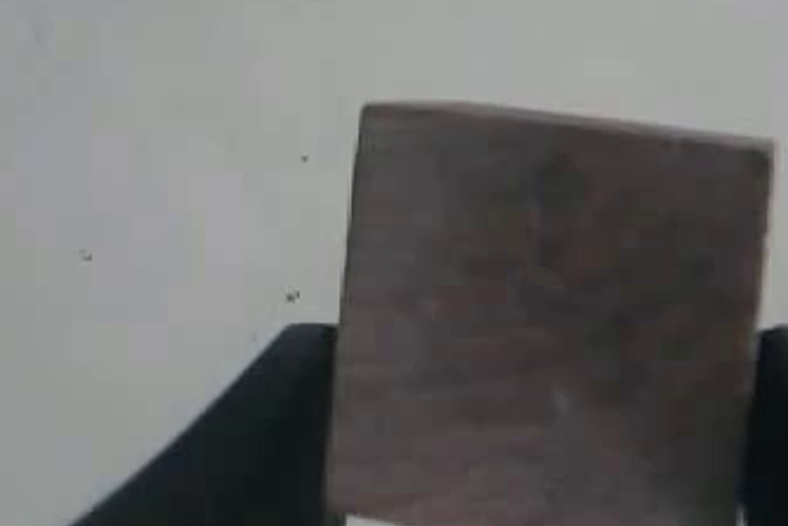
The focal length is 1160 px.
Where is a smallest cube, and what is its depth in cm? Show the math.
Position in the image: (553, 293)
Edge pixels: (341, 314), (754, 359)
Span in pixels = sqrt((754 - 341)^2 + (359 - 314)^2) = 415 px
Actual span ≈ 3.8 cm
Depth = focal length * actual span / span in pixels = 1160 * 3.8 / 415 = 10.6 cm
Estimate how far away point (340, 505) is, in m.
0.106
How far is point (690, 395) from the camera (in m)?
0.105
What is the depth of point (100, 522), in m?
0.081
